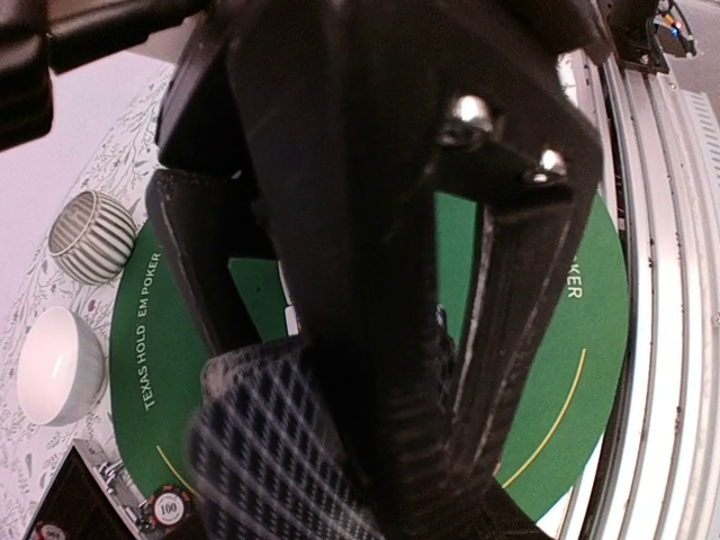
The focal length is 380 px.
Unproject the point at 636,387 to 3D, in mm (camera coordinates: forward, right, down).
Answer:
(206, 192, 84)

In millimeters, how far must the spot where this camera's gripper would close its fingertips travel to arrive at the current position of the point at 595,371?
206

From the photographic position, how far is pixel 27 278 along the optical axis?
0.44 meters

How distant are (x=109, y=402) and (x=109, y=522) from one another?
0.12 metres

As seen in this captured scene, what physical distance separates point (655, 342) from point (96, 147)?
78.6 cm

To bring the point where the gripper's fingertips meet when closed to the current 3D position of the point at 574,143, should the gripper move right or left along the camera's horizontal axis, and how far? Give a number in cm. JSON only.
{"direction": "right", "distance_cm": 3.3}

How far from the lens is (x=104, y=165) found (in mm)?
500

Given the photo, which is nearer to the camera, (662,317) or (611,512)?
(611,512)

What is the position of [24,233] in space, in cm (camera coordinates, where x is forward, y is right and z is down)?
(44.2, -52.0, -4.9)

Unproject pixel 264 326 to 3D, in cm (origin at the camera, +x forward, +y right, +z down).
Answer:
(29.8, -7.3, 5.0)

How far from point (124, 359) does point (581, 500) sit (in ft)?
1.32

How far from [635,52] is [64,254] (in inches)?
26.67

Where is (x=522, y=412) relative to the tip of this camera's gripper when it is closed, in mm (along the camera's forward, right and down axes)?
(128, 108, 45)

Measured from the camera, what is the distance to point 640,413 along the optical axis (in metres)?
0.20

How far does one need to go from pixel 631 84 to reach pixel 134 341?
1.936 ft

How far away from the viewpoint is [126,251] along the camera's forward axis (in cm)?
36.4

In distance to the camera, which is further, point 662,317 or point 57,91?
point 57,91

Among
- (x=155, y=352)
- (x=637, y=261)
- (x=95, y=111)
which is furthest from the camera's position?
(x=95, y=111)

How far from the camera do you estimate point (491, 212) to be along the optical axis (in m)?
0.06

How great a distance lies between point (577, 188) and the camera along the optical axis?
55mm

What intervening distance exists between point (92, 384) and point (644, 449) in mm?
436

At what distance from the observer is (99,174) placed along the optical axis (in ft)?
1.62

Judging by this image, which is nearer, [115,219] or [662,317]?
[662,317]

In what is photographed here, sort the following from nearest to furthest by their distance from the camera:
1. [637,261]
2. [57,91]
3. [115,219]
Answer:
[637,261] < [115,219] < [57,91]

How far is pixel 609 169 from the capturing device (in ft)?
0.96

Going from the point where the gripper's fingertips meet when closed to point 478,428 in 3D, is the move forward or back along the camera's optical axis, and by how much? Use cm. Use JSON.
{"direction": "back", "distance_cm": 3.7}

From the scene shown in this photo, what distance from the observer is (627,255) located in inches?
10.12
